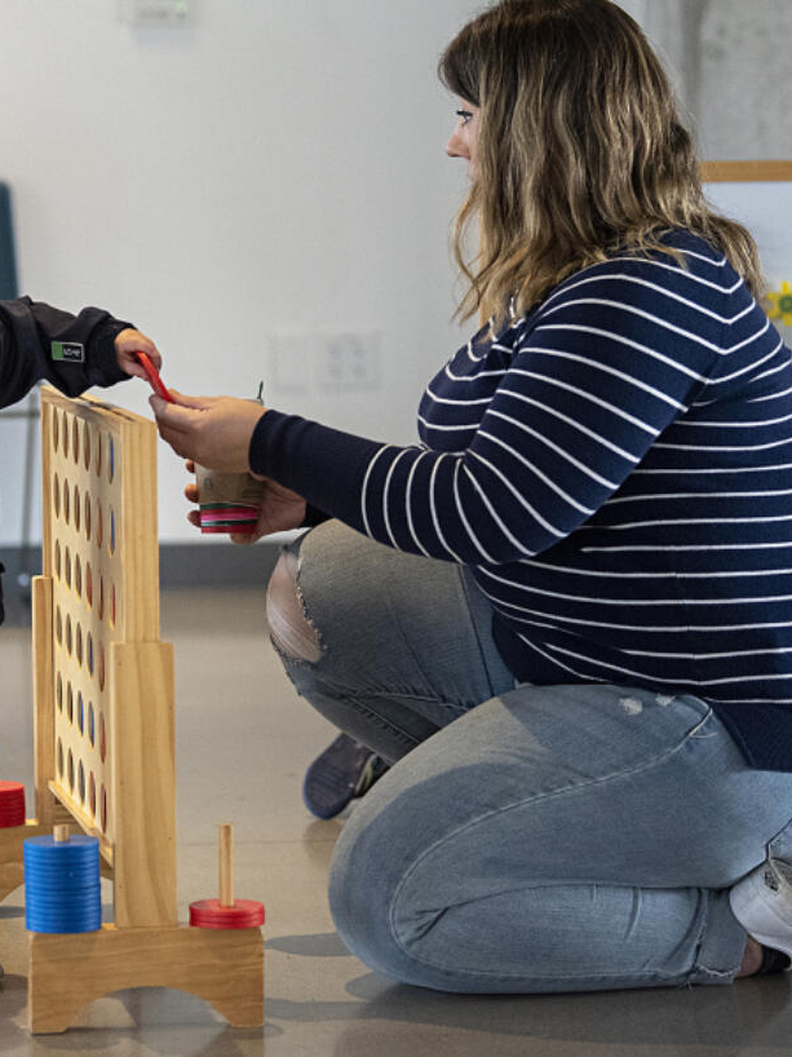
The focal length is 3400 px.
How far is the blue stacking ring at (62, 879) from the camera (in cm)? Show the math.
Opposite edges: (71, 835), (71, 934)
Real size ≈ 9.8 cm
Size in pixels = 934 - 835 = 99 px
Distance = focal length · real size / size in pixels = 3400 · 9.8 / 99 = 336.6 cm
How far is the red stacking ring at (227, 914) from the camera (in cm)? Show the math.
Opposite edges: (189, 914), (265, 915)
Real size ≈ 7.7 cm
Size in pixels = √((265 - 189)² + (915 - 914)²) = 76 px
Distance = focal length · real size / size in pixels = 3400 · 7.7 / 76 = 344.5 cm
